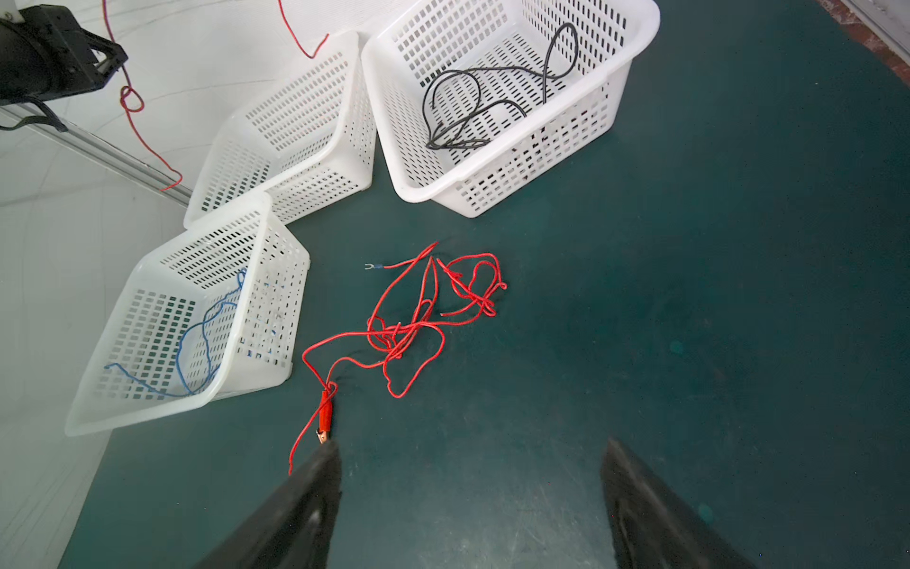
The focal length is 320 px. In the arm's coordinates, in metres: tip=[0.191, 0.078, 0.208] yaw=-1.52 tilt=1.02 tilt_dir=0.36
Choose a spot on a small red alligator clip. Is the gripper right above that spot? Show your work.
Small red alligator clip: at (325, 419)
Spot straight below the gripper: (581, 452)
Offset right in the image ≈ -0.277 m
Offset up in the image ≈ 0.032 m
Image right, in the arm's axes = (cos(yaw), sin(yaw)) = (cos(-1.52), sin(-1.52)) = (0.051, -0.999)
Image up, in the arm's axes = (-sin(yaw), cos(yaw)) = (0.999, 0.051)
Move = offset right × image right + offset up × image up = -0.277 × (0.051, -0.999) + 0.032 × (0.999, 0.051) = (0.018, 0.278) m
Target = tip + move = (0.191, 0.078) + (0.018, 0.278) = (0.209, 0.356) m
Length of the move = √(0.018² + 0.278²) = 0.279 m
Lined up (within 0.02 m)? 0.279 ≥ 0.02, so no
